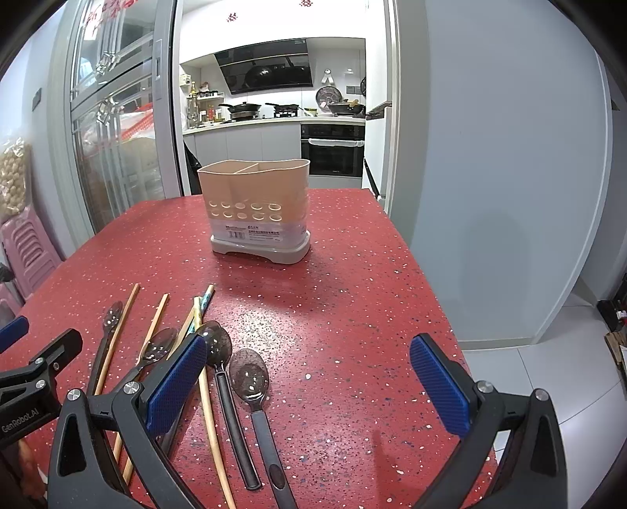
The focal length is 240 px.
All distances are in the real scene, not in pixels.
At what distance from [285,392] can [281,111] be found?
91.40 inches

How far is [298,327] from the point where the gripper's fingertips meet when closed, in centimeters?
11.4

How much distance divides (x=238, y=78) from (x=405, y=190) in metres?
2.472

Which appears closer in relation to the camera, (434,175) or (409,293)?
(409,293)

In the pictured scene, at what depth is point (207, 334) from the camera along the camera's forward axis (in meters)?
0.206

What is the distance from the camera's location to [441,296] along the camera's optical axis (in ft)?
2.153

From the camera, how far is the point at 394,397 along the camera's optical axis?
0.557 ft

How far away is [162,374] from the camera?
2.80 inches

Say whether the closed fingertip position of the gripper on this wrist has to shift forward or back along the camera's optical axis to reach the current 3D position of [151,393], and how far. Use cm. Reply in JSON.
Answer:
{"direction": "back", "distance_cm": 6.9}

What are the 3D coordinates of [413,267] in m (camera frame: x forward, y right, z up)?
(0.324, 0.152, 0.001)

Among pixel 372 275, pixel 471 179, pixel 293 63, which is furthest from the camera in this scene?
pixel 293 63

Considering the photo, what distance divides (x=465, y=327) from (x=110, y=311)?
0.969 meters

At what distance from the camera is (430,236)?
1.832ft

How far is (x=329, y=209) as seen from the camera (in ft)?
1.673

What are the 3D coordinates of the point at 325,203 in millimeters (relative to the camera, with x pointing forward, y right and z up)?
(548, 42, 149)

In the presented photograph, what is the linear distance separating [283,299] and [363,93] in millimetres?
2444

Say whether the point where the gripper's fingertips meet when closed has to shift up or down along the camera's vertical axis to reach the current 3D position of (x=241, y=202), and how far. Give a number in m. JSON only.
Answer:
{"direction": "up", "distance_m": 0.122}

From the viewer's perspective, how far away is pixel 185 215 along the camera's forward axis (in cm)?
51.7

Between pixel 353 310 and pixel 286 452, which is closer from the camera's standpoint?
pixel 286 452

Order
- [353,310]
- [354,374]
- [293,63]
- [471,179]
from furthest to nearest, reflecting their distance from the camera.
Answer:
[293,63] > [471,179] > [353,310] > [354,374]

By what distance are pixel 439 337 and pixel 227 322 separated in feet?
0.738

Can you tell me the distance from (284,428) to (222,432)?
0.159 ft

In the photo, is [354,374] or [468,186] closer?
[354,374]

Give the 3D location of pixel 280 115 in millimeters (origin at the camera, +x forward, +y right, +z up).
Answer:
(1912, -247, 1413)

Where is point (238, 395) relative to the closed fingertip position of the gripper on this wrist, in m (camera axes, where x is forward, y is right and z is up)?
(0.037, -0.056, -0.064)

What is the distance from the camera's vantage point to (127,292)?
0.281m

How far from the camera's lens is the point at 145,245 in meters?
0.399
